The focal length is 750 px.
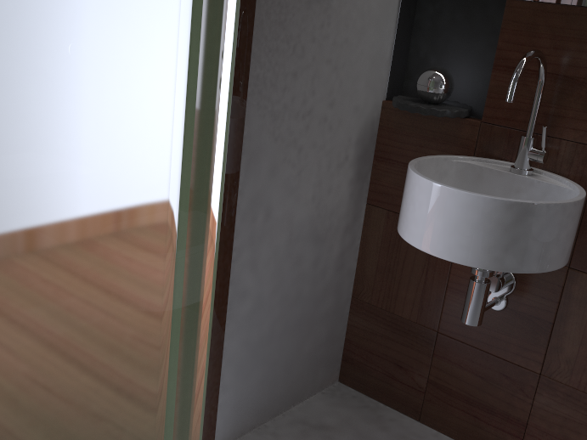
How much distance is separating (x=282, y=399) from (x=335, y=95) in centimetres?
93

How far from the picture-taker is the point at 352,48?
6.77ft

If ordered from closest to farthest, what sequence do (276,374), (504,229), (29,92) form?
1. (29,92)
2. (504,229)
3. (276,374)

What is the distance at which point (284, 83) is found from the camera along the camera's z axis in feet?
6.15

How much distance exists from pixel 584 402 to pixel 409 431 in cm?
53

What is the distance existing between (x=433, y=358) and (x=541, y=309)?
1.26ft

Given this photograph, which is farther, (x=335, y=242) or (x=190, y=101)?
(x=335, y=242)

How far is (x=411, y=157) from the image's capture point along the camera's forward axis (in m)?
2.23

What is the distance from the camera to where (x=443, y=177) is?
6.69 ft

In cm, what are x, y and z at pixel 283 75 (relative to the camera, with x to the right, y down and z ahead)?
(-3, -35, 186)

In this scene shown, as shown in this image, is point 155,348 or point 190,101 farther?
point 155,348

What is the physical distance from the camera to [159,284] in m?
0.62

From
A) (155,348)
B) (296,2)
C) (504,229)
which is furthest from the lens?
(296,2)

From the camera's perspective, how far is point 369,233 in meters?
2.37

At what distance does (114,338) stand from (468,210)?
4.00 ft

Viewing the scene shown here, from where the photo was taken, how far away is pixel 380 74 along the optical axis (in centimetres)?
221

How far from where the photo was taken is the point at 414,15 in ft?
7.46

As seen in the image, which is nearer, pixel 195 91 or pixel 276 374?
pixel 195 91

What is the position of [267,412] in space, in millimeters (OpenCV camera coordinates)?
(-79, 580, 2249)

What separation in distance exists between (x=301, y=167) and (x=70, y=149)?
1.53m

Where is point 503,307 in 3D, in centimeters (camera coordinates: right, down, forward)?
(58, 24, 212)

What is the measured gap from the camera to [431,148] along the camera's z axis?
218 centimetres

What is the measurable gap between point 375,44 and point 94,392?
1.71 m
